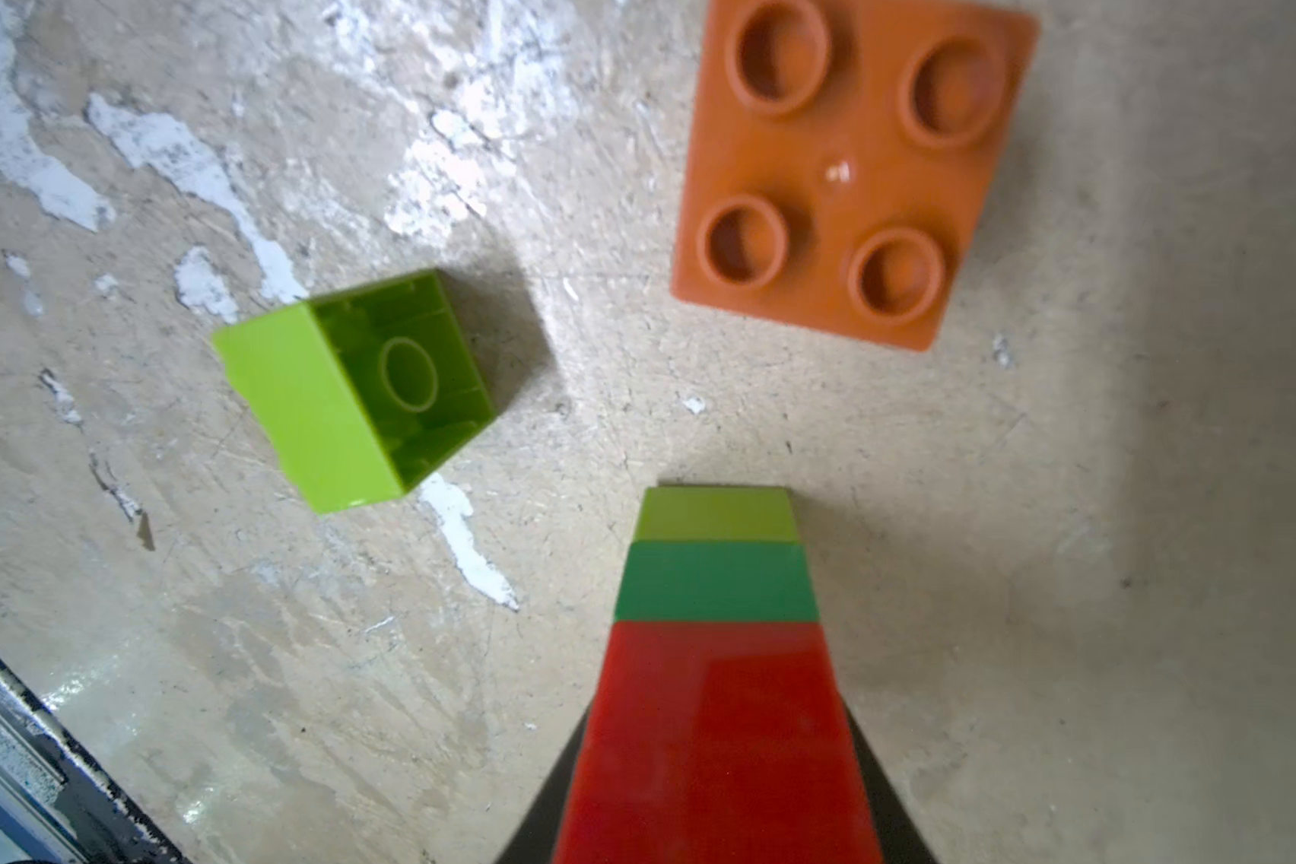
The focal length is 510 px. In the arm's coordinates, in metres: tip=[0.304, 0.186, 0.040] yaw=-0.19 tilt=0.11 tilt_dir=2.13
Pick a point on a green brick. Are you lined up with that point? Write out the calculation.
Green brick: pixel (684, 581)
Spot straight below the gripper: (722, 587)
Error right in the picture ≈ -0.004 m
Error up in the picture ≈ 0.028 m
Picture right, in the arm's axes = (cos(yaw), sin(yaw)) = (cos(-0.19), sin(-0.19)) = (0.982, -0.189)
Picture up, in the arm's axes = (-sin(yaw), cos(yaw)) = (0.189, 0.982)
Move = error right * picture right + error up * picture up = -0.004 * (0.982, -0.189) + 0.028 * (0.189, 0.982) = (0.001, 0.028) m
New position = tip + move = (0.304, 0.186) + (0.001, 0.028) = (0.305, 0.214) m
Distance to move = sqrt(0.001^2 + 0.028^2) = 0.028 m
Lined up (within 0.02 m)? 0.028 >= 0.02, so no
